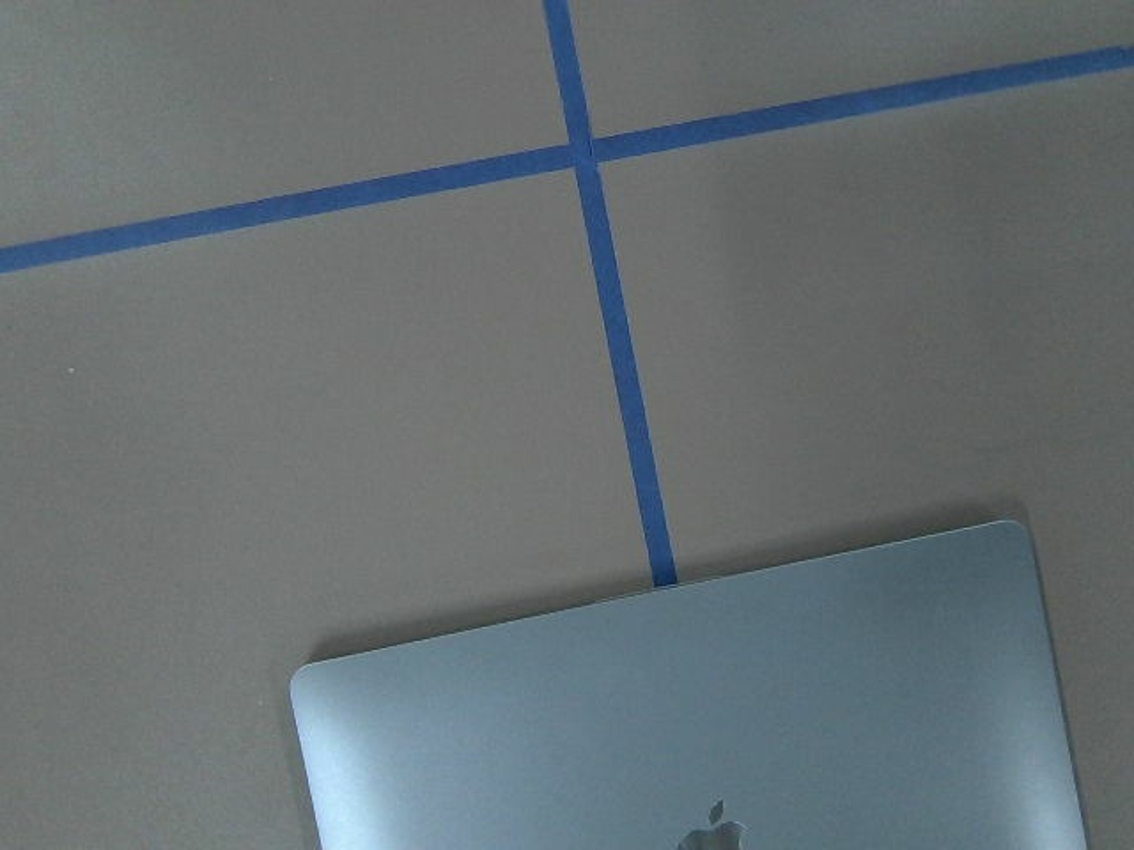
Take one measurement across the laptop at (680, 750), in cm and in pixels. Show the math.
Physical size ≈ 31.3 cm
Edge pixels: (317, 817), (1056, 682)
Size in the image = sqrt((1056 - 317)^2 + (817 - 682)^2) = 751 px
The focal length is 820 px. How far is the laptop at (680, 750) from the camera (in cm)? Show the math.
Distance from the camera = focal length * physical size / size in the image = 820 * 31.3 / 751 = 34.2 cm
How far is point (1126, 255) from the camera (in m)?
0.349
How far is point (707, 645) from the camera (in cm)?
34.0
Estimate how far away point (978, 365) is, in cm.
34.9
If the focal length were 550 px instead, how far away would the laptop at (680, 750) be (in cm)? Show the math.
Distance from the camera = focal length * physical size / size in the image = 550 * 31.3 / 751 = 22.9 cm
